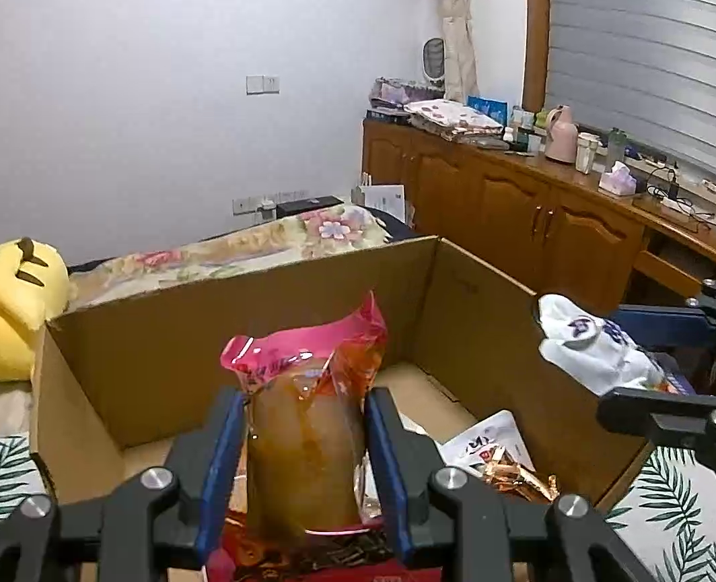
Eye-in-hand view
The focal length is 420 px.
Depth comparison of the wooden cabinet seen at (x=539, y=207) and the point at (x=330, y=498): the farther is the wooden cabinet seen at (x=539, y=207).
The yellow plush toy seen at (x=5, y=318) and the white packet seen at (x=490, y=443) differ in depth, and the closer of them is the white packet.
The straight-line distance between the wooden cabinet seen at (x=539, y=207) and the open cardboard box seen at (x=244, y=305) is 1.429 meters.
